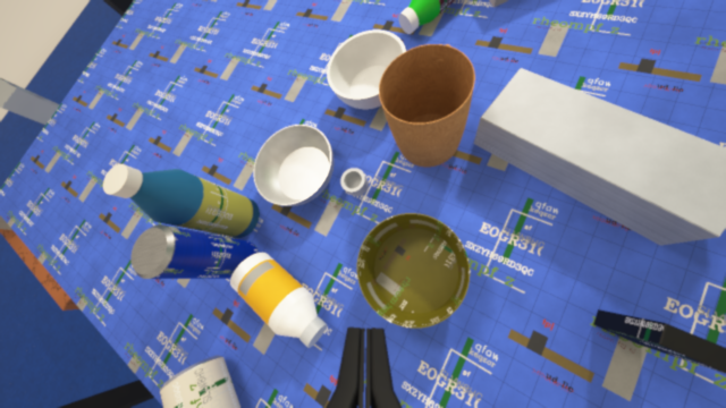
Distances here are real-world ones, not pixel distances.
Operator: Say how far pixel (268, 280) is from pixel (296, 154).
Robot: 187 mm
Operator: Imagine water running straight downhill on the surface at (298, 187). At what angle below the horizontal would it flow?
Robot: 0°
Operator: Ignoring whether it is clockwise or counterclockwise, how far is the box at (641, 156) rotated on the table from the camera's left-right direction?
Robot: 41°
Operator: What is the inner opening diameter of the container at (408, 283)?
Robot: 107 mm
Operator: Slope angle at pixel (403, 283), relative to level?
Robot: 0°
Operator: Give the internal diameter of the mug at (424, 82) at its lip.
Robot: 87 mm
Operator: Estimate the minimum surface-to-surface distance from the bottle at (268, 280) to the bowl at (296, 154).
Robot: 65 mm
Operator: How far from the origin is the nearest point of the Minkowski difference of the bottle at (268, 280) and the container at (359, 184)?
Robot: 127 mm
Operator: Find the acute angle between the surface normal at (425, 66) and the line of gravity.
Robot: 89°
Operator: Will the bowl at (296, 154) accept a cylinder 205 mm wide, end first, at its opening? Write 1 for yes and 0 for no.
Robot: 0
